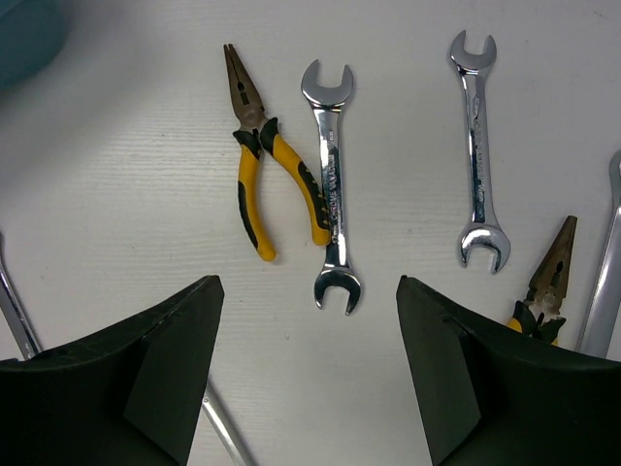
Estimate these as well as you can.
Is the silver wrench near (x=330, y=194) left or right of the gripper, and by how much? Right 16 mm.
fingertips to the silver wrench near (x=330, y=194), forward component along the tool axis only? 117 mm.
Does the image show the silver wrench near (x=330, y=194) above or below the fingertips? Above.
